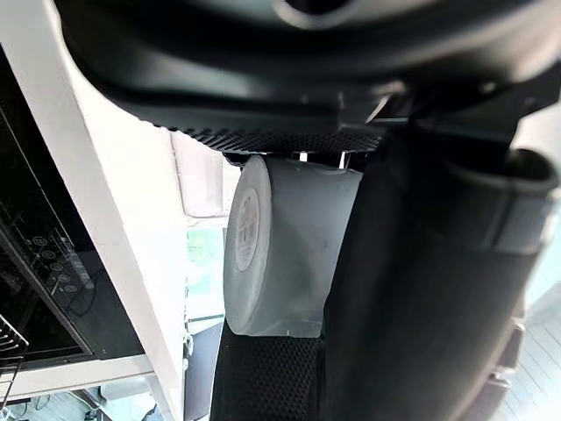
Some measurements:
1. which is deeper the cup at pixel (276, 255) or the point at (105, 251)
The point at (105, 251) is further away.
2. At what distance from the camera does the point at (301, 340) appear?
9.7 centimeters, roughly.
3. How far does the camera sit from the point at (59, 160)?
24.4 centimeters from the camera.
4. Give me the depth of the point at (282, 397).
It's 9.3 centimeters away.
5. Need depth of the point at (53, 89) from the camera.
Maybe 21.2 centimeters.
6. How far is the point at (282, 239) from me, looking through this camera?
8.7 centimeters from the camera.
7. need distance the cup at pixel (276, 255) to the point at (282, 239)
My estimate is 0.6 centimeters.
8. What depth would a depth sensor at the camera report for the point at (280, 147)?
Estimated at 8.0 centimeters.
